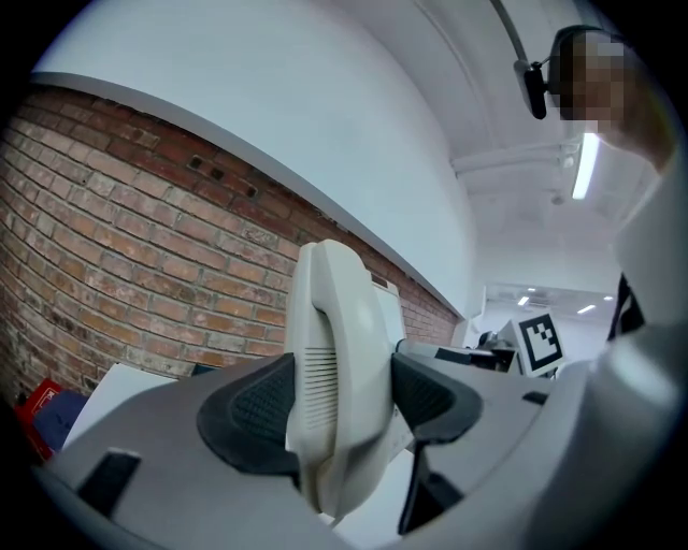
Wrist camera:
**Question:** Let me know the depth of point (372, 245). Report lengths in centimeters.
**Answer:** Close to 73.4 centimeters.

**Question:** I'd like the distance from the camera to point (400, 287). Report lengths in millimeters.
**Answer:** Depth: 1030 millimeters.

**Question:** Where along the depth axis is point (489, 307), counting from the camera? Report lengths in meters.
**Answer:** It's roughly 3.449 meters from the lens.

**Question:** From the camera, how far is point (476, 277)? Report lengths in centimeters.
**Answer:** It's about 244.1 centimeters away.

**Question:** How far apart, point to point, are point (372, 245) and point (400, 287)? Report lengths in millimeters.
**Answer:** It's about 438 millimeters.

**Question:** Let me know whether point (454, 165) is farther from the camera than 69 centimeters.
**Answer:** Yes

